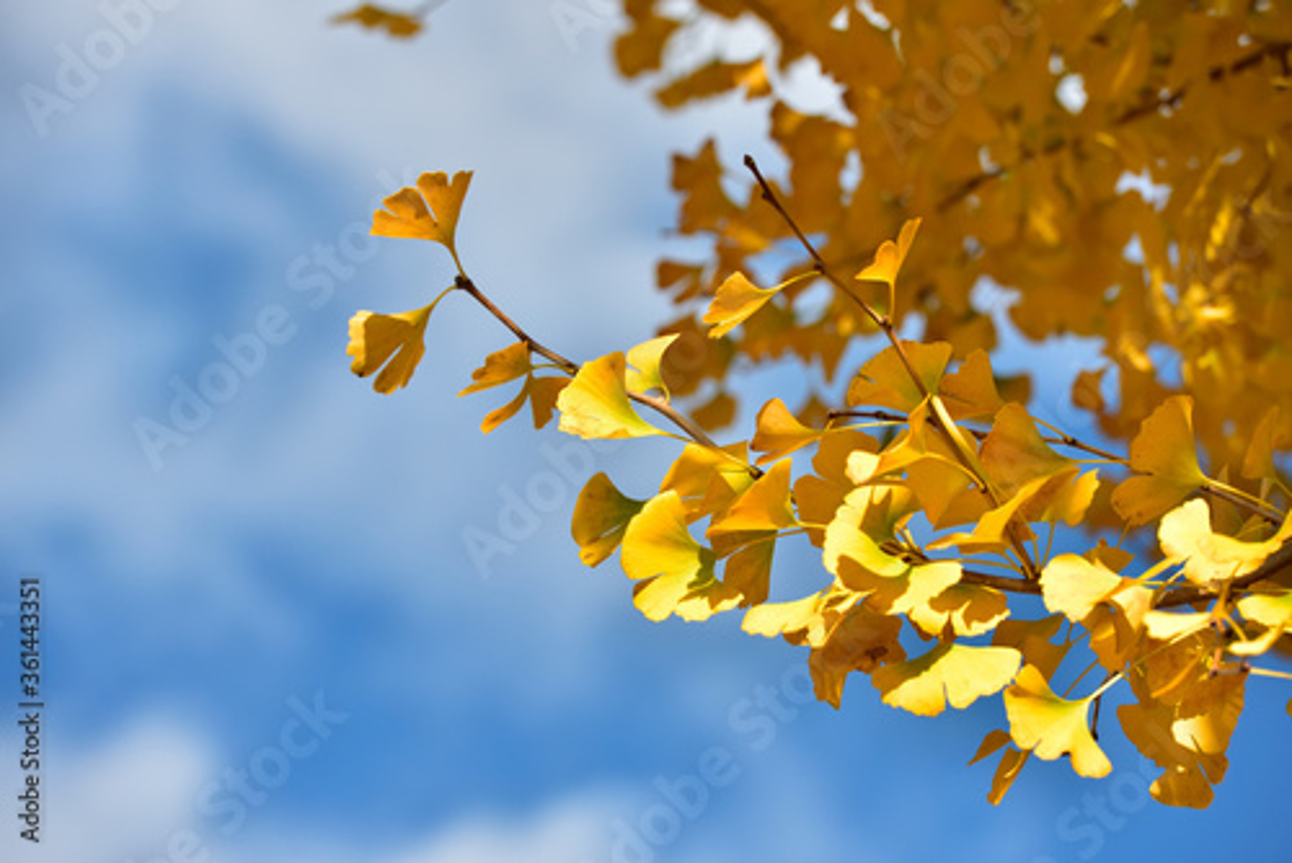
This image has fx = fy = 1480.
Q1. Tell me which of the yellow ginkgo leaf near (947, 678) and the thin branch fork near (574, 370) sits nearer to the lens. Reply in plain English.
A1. Of the yellow ginkgo leaf near (947, 678) and the thin branch fork near (574, 370), nearest the camera position is the yellow ginkgo leaf.

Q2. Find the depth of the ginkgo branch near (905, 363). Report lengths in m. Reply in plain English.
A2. The ginkgo branch near (905, 363) sits 0.590 metres from the camera.

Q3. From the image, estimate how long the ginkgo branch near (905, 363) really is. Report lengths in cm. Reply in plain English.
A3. The longest visible dimension of the ginkgo branch near (905, 363) is 19.9 centimetres.

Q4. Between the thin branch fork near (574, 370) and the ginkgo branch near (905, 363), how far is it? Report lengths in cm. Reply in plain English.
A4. The straight-line distance between the ginkgo branch near (905, 363) and the thin branch fork near (574, 370) is 14.4 centimetres.

